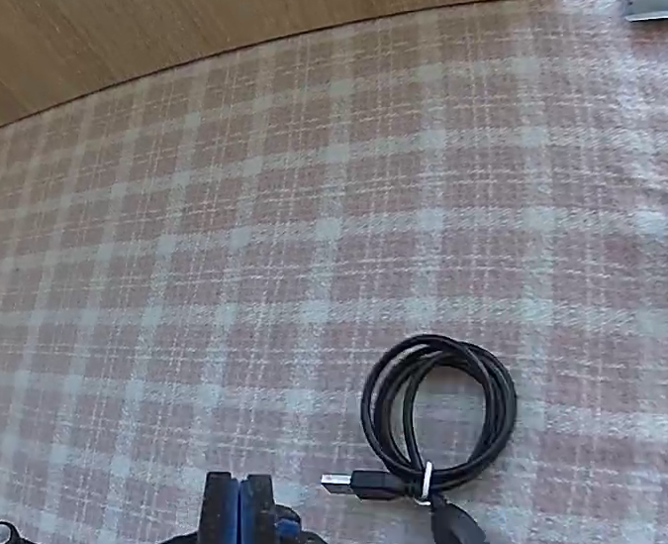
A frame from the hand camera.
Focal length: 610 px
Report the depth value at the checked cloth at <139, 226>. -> Approximately 32.2 cm.
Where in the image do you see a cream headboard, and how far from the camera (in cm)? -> I can't answer that: there isn't a cream headboard in the photo.
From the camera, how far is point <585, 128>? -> Approximately 24.1 cm.
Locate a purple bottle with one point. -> I don't see any purple bottle in this image.
